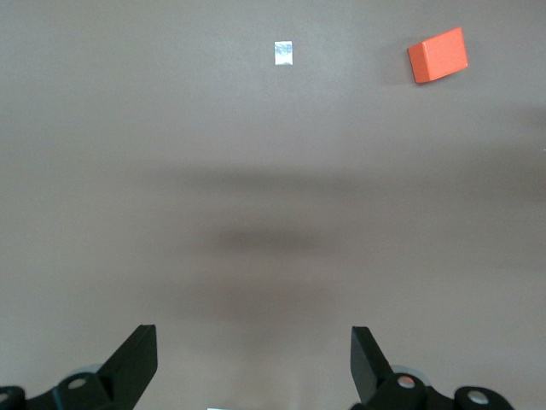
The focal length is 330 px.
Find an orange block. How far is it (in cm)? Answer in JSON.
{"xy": [438, 55], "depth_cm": 41.0}
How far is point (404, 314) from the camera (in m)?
0.570
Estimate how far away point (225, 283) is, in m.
0.557
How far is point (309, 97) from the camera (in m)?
0.472
